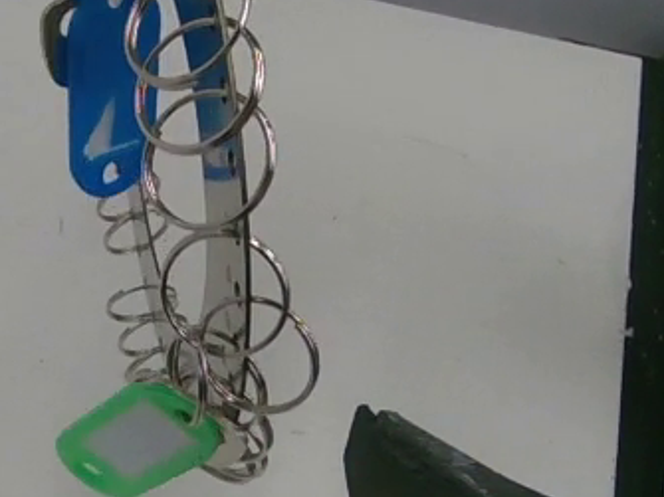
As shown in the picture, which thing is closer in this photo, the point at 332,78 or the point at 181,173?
the point at 181,173

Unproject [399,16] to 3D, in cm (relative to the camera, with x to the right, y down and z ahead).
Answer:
(4.6, -17.5, 69.9)

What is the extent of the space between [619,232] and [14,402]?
0.40m

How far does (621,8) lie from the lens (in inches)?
30.59

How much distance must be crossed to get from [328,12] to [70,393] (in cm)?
37.2

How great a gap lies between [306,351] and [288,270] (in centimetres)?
5.8

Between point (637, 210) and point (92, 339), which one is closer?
point (92, 339)

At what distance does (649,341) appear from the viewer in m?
0.58

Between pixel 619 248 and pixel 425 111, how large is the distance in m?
0.16

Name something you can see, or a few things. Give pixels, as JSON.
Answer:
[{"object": "blue-tagged key", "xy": [102, 90]}, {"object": "green-tagged key", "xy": [137, 444]}]

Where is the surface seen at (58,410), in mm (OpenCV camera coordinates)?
(-150, 89, 450)

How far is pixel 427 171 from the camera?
60.9 centimetres

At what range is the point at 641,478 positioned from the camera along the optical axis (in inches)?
20.11

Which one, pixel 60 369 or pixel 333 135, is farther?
pixel 333 135

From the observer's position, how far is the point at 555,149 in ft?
2.12

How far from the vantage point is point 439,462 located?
0.379 ft

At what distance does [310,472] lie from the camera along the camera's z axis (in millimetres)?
461

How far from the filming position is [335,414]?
0.48 meters
